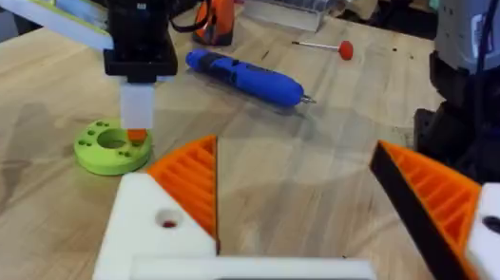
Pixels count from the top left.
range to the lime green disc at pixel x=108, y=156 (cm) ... 38
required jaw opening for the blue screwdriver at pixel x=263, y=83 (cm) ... 4
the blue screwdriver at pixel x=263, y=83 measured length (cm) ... 22
